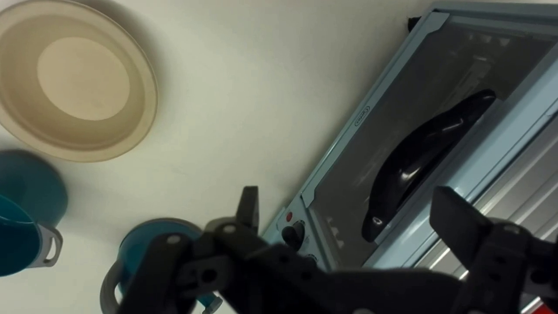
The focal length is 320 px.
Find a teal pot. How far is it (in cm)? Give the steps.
Pixel: (33, 194)
Edges: (34, 155), (34, 267)
Apparent size = 267 − 155 = 112 px
True size ≈ 12.4 cm
Depth = focal length × true size ÷ apparent size = 320 × 12.4 ÷ 112 = 35.4 cm
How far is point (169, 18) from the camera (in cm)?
32.8
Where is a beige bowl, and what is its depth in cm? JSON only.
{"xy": [78, 85], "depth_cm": 34.3}
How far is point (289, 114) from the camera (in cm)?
39.5
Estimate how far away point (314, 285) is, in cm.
8.2
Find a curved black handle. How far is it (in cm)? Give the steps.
Pixel: (423, 148)
Edges: (365, 215), (469, 96)
Apparent size = √((469 − 365)² + (215 − 96)²) = 158 px
True size ≈ 11.2 cm
Depth = focal length × true size ÷ apparent size = 320 × 11.2 ÷ 158 = 22.7 cm
